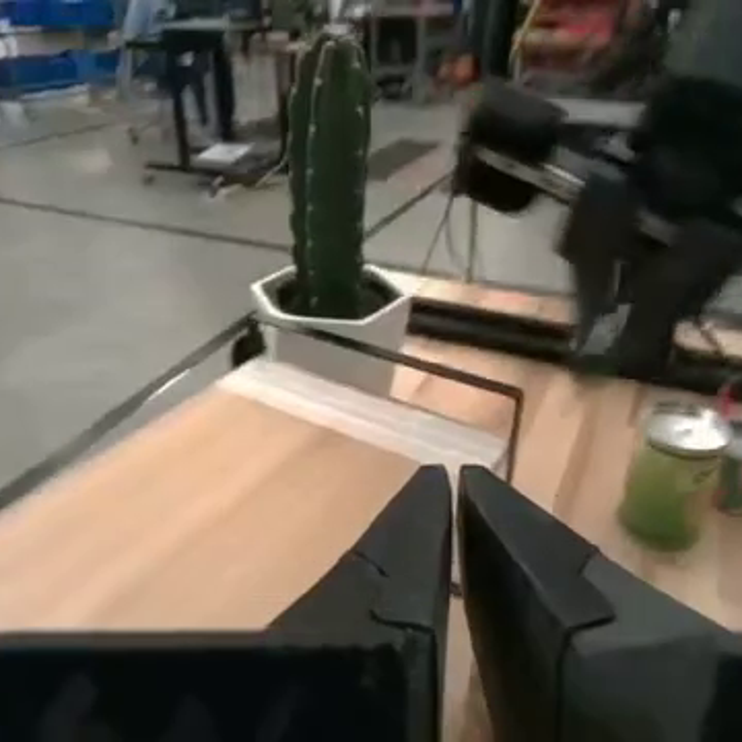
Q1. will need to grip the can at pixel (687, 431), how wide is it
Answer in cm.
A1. 6.0

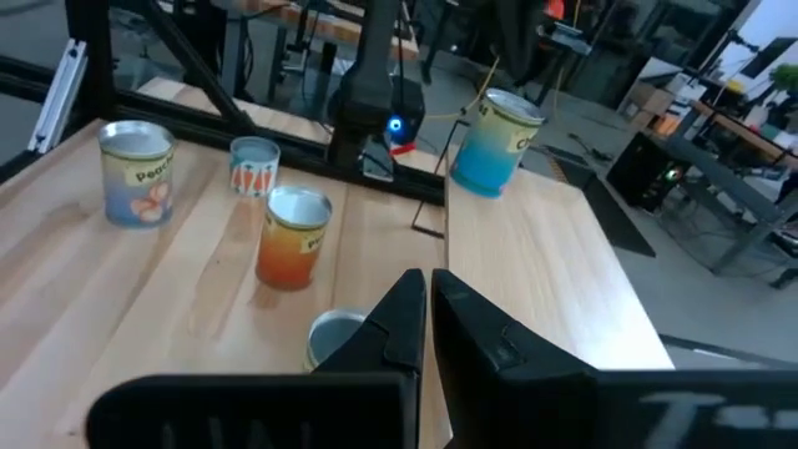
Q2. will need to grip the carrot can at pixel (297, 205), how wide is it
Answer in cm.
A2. 5.8

